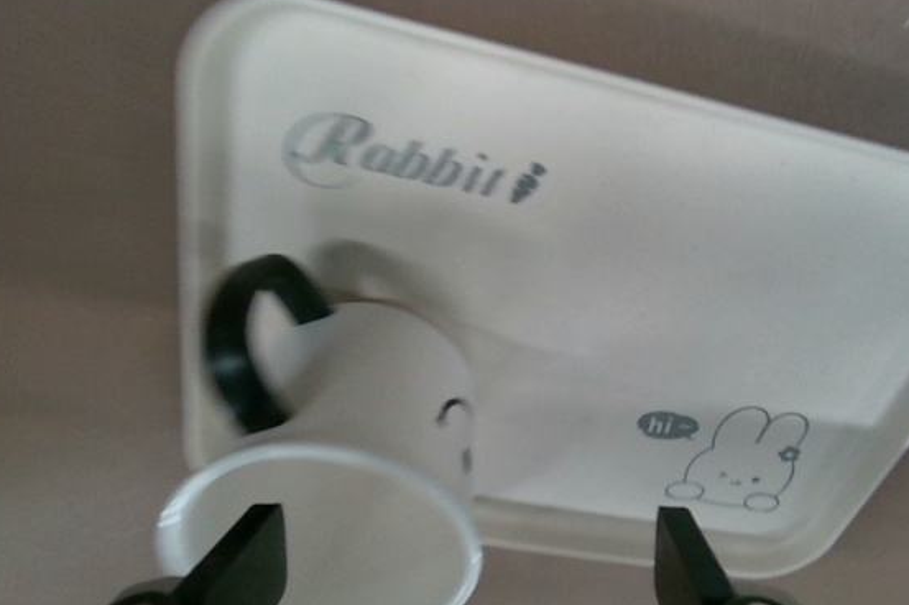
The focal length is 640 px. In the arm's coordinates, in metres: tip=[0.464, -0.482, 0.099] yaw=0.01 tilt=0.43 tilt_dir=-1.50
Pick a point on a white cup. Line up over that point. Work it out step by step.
White cup: pixel (382, 393)
Going straight down, the gripper lands at: (474, 329)
Gap right in the image: about -0.028 m
Gap up in the image: about 0.013 m (as if seen from straight overhead; perspective puts the point's pixel below the landing spot)
Image right, in the arm's axes = (cos(yaw), sin(yaw)) = (cos(0.01), sin(0.01)) = (1.000, 0.010)
Image up, in the arm's axes = (-sin(yaw), cos(yaw)) = (-0.010, 1.000)
Move = gap right * image right + gap up * image up = -0.028 * (1.000, 0.010) + 0.013 * (-0.010, 1.000) = (-0.028, 0.013) m
New position = tip + move = (0.464, -0.482) + (-0.028, 0.013) = (0.436, -0.469) m
Length of the move = sqrt((-0.028)^2 + 0.013^2) = 0.031 m
Lined up to begin with (within 0.02 m)? 0.031 >= 0.02, so no
